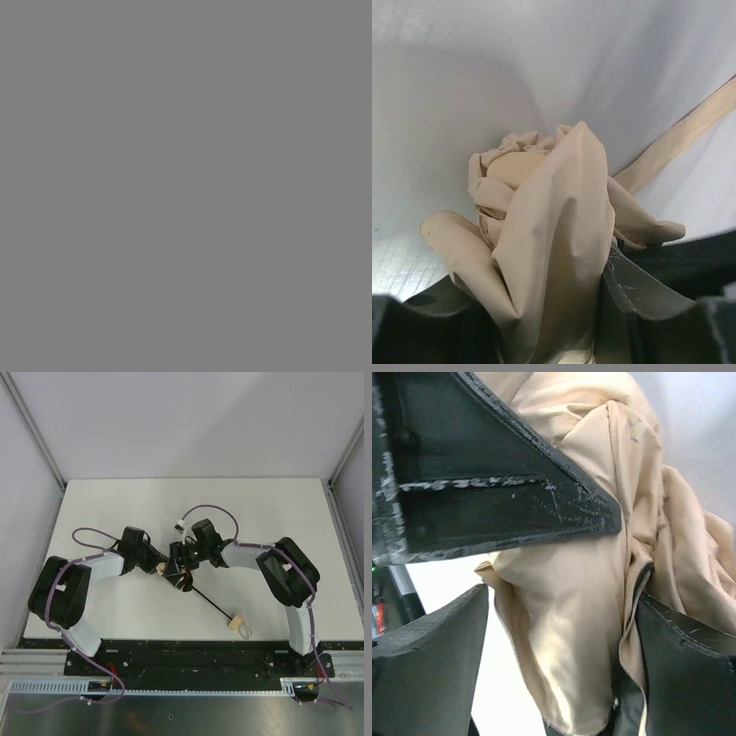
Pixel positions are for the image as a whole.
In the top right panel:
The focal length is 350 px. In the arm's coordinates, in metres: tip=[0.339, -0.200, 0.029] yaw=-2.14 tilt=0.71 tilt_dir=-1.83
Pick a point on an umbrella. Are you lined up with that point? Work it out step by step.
Umbrella: at (546, 236)
Spot straight below the gripper: (520, 206)
Offset right in the picture ≈ -0.029 m (measured parallel to the ground, though from here the point appears right of the landing spot)
Offset up in the picture ≈ 0.045 m (measured parallel to the ground, though from here the point appears below the landing spot)
Picture right, in the arm's axes = (cos(yaw), sin(yaw)) = (cos(-2.14), sin(-2.14)) = (-0.539, -0.842)
Picture up, in the arm's axes = (-sin(yaw), cos(yaw)) = (0.842, -0.539)
Move = offset right * picture right + offset up * picture up = -0.029 * (-0.539, -0.842) + 0.045 * (0.842, -0.539) = (0.054, 0.000) m
Target = tip + move = (0.339, -0.200) + (0.054, 0.000) = (0.393, -0.200) m
Length of the move = sqrt(0.054^2 + 0.000^2) = 0.054 m
Lined up (within 0.02 m)? 0.054 >= 0.02, so no
